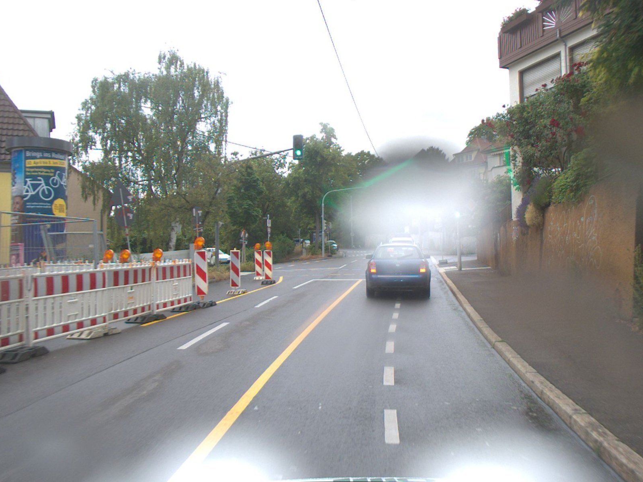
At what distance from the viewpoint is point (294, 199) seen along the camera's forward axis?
65824mm

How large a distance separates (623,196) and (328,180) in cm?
4919

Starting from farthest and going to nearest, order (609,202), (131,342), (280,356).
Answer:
(609,202) → (131,342) → (280,356)

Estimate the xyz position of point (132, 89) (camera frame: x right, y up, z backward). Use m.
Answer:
(-10.41, 7.96, -36.28)

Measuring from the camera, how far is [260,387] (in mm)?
6936

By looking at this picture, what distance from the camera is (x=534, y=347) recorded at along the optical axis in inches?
340

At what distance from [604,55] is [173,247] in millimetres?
32314

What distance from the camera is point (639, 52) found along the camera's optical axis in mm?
6132

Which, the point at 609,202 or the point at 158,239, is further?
the point at 158,239

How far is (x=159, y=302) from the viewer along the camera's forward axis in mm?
15168

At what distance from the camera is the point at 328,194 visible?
197 feet

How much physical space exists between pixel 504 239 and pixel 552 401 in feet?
61.8

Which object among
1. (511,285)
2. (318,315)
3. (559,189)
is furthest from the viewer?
(511,285)

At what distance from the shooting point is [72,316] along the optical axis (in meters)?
9.90

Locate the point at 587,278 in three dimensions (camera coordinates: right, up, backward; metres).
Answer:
(5.40, -0.74, -12.98)

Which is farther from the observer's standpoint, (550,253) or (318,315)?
(550,253)

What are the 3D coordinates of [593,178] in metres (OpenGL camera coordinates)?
(5.80, 1.28, -13.57)

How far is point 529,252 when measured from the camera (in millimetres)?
19892

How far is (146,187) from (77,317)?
2659cm

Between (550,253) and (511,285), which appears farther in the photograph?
(511,285)

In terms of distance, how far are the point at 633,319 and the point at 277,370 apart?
6264 millimetres

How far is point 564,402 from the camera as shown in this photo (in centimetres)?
586

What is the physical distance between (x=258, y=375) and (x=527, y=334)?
440 cm
